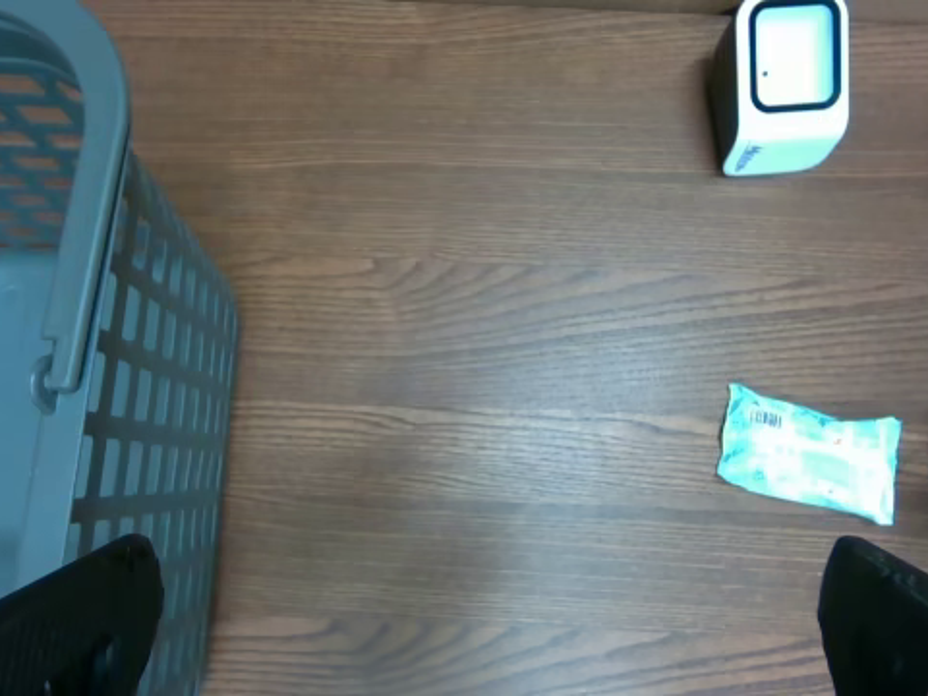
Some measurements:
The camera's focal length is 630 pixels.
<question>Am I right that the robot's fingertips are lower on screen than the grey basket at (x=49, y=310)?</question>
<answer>Yes.</answer>
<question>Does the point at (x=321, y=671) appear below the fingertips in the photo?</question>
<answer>Yes.</answer>
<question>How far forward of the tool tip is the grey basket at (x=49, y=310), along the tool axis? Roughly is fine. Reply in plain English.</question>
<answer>Ignoring sideways offset, the grey basket at (x=49, y=310) is ahead of the fingertips along the approach axis by 13cm.</answer>
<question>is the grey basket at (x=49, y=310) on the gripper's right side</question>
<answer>No</answer>
